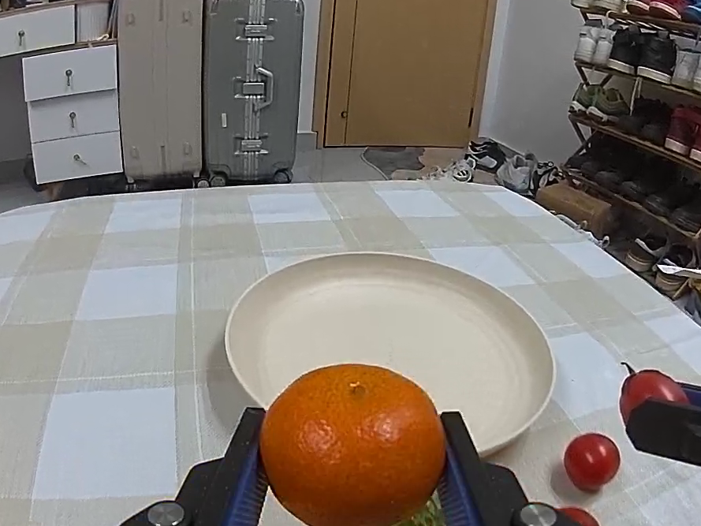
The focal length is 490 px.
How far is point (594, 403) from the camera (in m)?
0.280
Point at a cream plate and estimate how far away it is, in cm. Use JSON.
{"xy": [423, 319], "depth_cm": 34.1}
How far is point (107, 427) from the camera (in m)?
0.230
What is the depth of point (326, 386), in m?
0.104
